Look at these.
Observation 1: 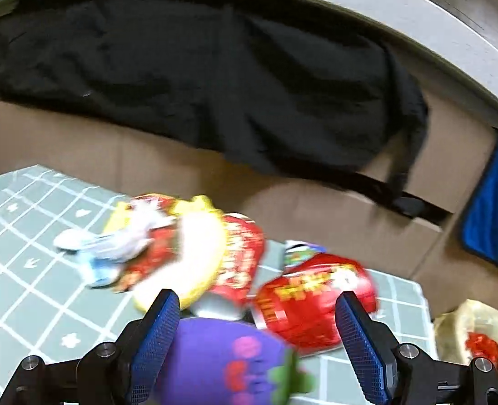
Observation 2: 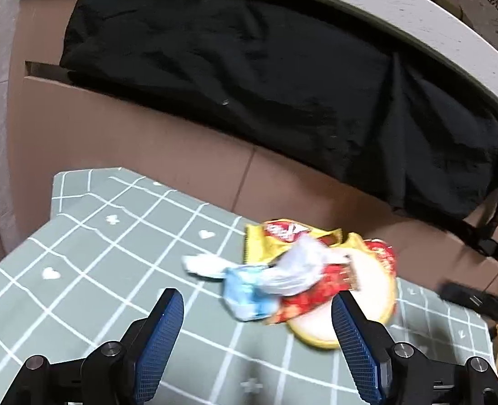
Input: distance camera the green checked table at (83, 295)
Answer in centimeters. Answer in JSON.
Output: {"result_cm": 19}
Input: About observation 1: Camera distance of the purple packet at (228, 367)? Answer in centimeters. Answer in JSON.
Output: {"result_cm": 15}
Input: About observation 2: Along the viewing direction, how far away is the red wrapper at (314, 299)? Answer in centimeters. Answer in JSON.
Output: {"result_cm": 23}
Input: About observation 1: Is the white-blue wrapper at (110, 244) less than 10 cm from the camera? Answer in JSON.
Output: {"result": false}
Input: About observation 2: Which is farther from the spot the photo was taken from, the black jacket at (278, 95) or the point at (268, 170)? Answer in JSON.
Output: {"result": "point at (268, 170)"}
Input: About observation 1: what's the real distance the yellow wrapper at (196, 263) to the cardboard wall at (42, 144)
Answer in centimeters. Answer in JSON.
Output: {"result_cm": 34}
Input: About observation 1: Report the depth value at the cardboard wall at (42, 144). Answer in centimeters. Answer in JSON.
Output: {"result_cm": 34}
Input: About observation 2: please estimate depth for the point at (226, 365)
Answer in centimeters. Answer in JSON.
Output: {"result_cm": 18}
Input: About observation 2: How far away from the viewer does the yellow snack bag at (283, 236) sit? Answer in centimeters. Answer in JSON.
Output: {"result_cm": 30}
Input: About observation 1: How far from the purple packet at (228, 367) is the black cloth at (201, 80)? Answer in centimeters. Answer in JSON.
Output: {"result_cm": 25}
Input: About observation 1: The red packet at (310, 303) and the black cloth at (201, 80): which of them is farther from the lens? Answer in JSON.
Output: {"result": "black cloth"}
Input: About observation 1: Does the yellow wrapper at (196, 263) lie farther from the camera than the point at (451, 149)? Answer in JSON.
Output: {"result": false}
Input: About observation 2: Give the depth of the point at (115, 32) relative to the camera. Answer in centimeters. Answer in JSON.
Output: {"result_cm": 28}
